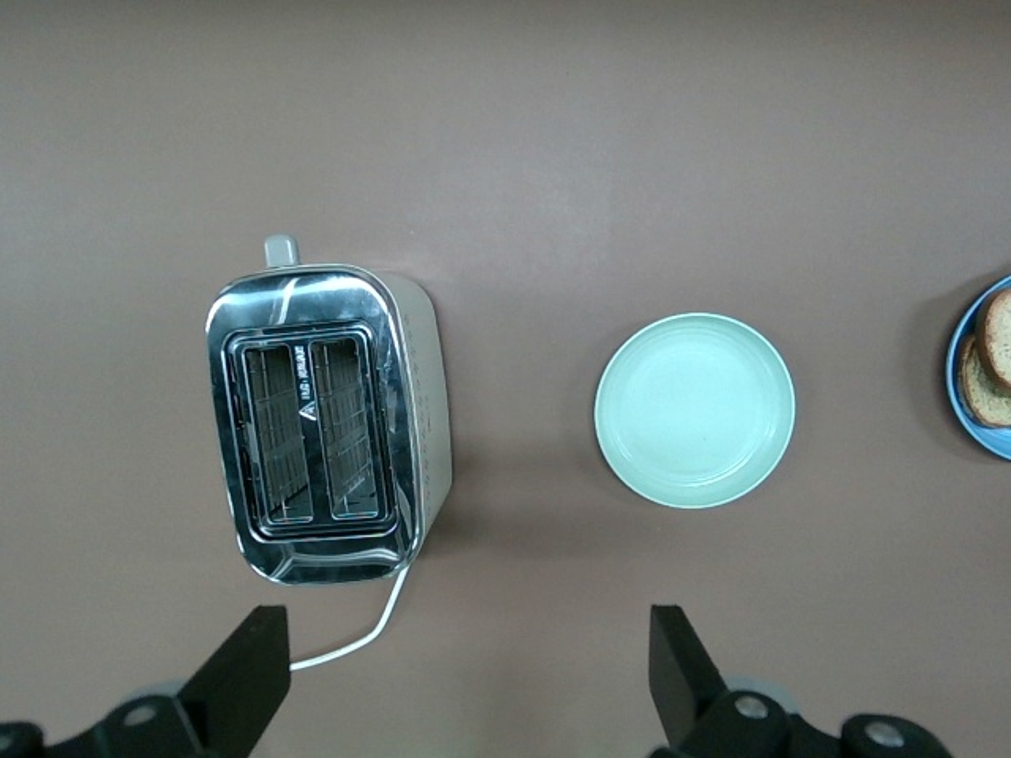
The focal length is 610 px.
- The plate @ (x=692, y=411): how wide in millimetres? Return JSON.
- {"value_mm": 198}
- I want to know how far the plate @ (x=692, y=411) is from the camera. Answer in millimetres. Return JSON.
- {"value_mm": 625}
